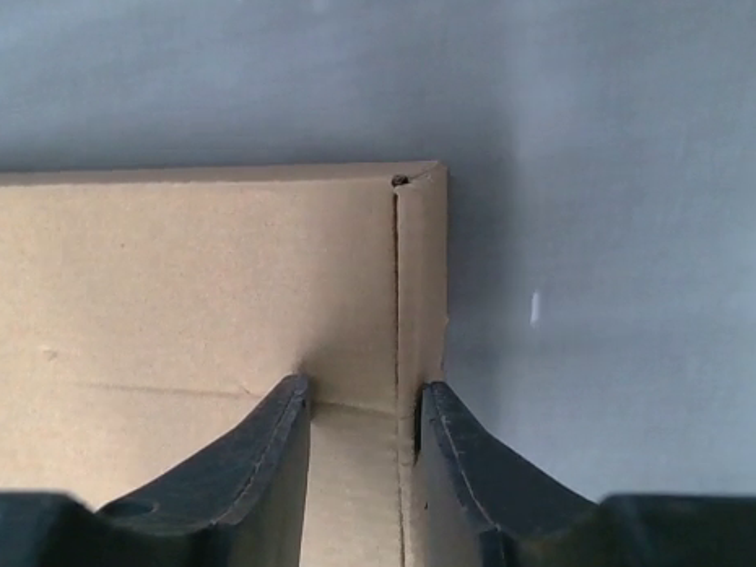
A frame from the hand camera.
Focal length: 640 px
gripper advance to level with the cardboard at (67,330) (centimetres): 1.9
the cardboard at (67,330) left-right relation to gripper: left
